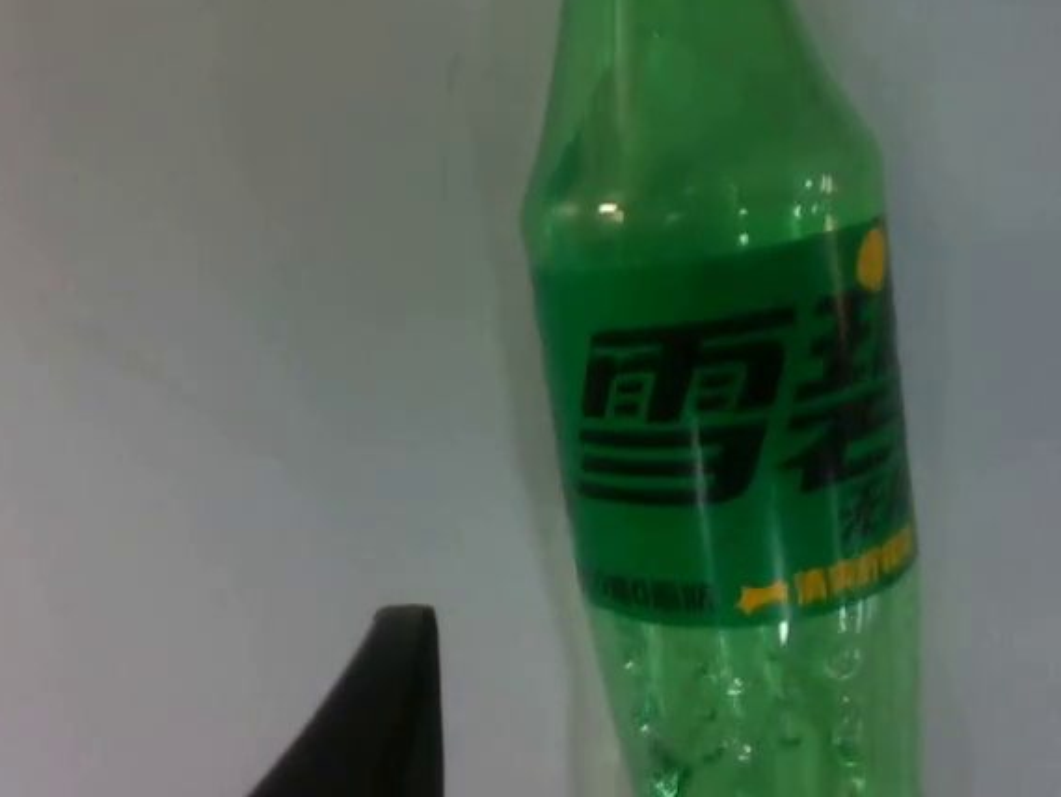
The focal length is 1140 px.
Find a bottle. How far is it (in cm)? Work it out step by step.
Pixel: (708, 237)
Opposite edges: (545, 368), (894, 336)
Size in pixels = √((894 − 545)² + (368 − 336)²) = 350 px
Physical size ≈ 6.0 cm
Depth = focal length × physical size ÷ size in pixels = 1140 × 6.0 ÷ 350 = 19.5 cm
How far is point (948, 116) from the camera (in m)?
0.234
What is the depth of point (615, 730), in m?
0.248
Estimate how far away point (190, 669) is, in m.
0.239
